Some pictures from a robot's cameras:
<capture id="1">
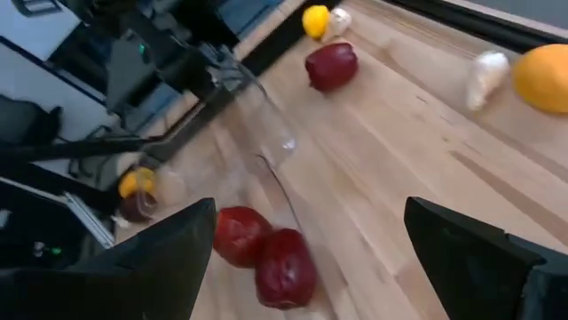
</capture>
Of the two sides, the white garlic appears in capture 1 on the right.
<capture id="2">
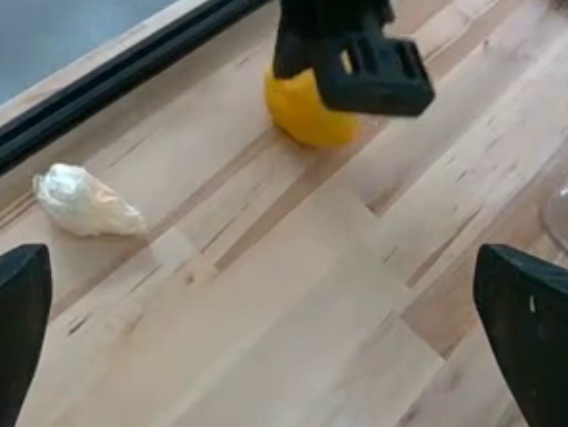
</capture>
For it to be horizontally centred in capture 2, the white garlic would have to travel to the right.
